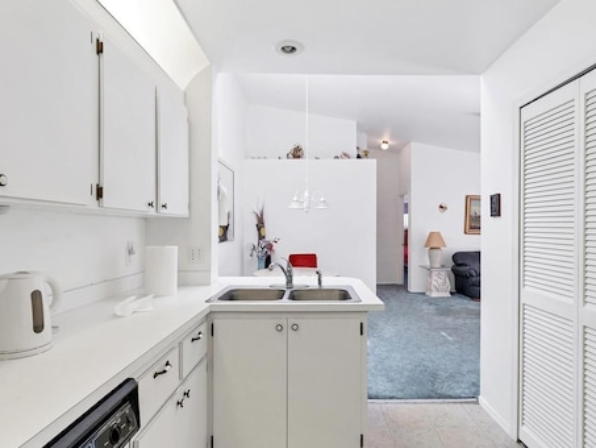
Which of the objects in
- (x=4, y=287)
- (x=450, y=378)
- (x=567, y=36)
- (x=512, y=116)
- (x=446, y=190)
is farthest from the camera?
(x=446, y=190)

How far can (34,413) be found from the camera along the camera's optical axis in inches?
31.9

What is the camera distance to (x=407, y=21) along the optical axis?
202cm

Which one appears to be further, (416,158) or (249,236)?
(416,158)

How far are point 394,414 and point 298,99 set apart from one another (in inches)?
186

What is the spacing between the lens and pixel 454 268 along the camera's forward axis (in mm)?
6964

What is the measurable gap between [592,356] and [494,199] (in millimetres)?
1154

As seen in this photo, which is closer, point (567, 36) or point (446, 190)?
point (567, 36)

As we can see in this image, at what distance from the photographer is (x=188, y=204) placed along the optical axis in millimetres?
2551

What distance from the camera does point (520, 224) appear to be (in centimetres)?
211

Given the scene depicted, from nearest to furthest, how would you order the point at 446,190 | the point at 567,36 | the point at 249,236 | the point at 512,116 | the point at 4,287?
the point at 4,287 → the point at 567,36 → the point at 512,116 → the point at 249,236 → the point at 446,190

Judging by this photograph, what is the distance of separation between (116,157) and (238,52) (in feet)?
4.05

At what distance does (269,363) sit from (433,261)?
5.87 m

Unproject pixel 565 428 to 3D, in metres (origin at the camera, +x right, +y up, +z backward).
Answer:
(1.35, -1.03, -1.70)

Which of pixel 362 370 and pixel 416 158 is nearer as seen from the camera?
pixel 362 370

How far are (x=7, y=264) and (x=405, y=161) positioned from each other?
7641 millimetres

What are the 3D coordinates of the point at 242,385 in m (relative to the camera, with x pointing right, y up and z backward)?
(-0.28, -0.85, -1.88)

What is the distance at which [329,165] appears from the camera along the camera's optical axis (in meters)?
5.95

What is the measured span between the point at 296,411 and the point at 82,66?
71.1 inches

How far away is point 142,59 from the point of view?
6.34 feet

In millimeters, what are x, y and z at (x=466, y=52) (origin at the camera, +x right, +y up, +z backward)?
(1092, 1103, -2326)

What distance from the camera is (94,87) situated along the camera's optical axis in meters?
1.49

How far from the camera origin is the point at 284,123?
21.0 feet
